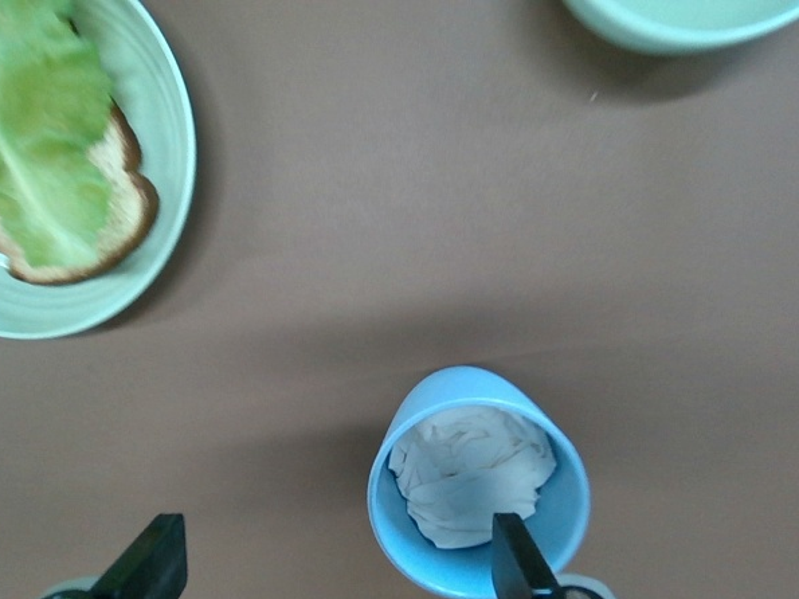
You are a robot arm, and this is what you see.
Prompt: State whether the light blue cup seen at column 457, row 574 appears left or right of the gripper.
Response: right

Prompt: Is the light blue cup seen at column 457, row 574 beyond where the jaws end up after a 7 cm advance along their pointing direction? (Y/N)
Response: N

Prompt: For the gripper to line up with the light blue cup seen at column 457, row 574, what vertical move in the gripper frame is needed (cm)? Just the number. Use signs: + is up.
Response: -4

